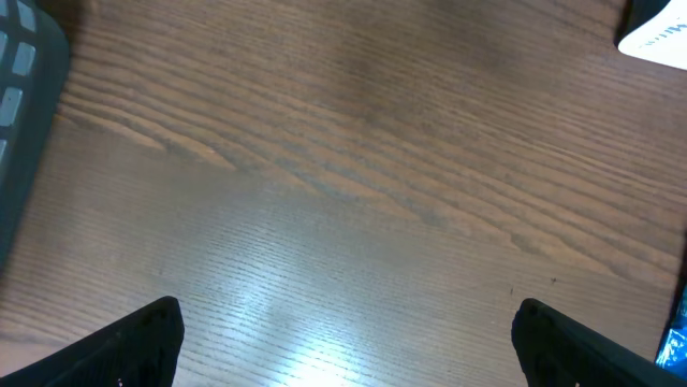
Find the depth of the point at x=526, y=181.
0.297 metres.
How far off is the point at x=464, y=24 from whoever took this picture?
0.288 metres.
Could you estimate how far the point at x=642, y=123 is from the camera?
0.296 metres.
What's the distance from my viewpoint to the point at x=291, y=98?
0.289 metres.
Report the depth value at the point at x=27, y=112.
0.251 metres.
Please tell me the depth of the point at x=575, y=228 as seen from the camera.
0.300 metres.
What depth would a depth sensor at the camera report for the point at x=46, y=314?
0.297 metres.
